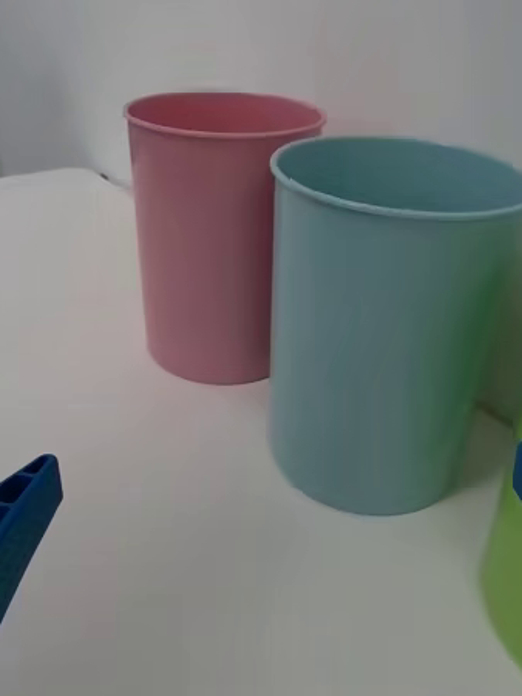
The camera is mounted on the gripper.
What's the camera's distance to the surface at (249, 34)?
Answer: ~61.2 cm.
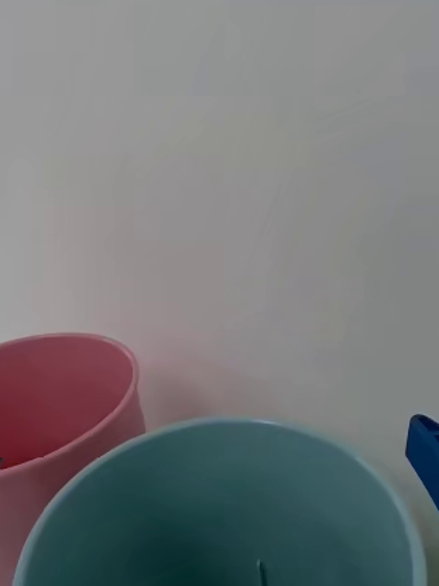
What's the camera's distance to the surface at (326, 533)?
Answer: ~29.5 cm.
